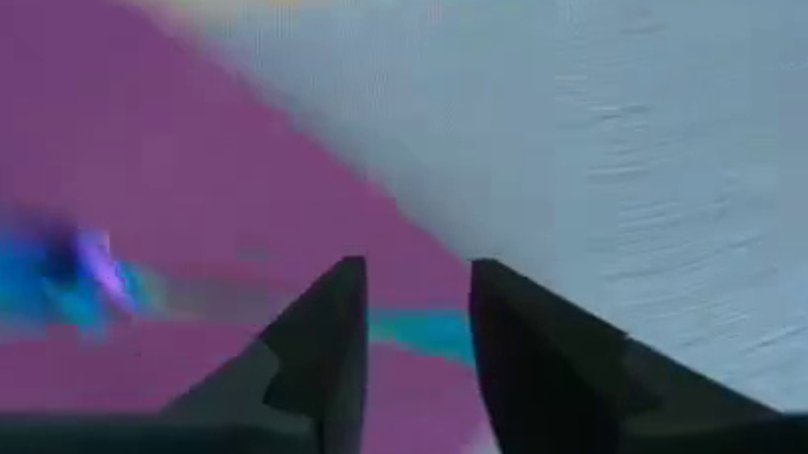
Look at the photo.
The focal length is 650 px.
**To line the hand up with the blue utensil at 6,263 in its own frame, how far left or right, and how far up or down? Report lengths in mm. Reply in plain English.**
The alignment correction needed for the blue utensil at 6,263 in the end effector's frame is 112 mm to the left and 28 mm down.

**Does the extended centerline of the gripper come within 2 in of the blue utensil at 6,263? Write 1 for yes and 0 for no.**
0

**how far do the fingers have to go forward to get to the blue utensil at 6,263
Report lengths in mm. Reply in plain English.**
Counting only the direction the gripper points, the blue utensil at 6,263 is ahead of the jaw tips by 64 mm.

